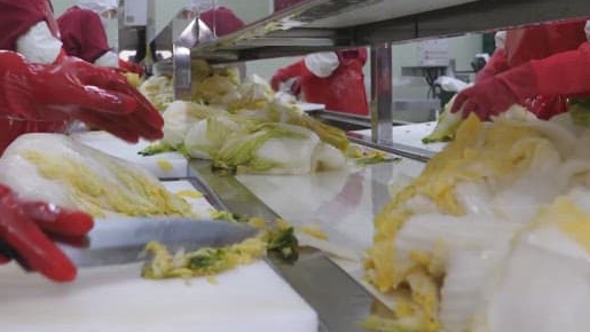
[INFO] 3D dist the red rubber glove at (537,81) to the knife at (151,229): 0.8 metres.
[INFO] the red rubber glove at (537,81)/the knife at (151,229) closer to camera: The knife.
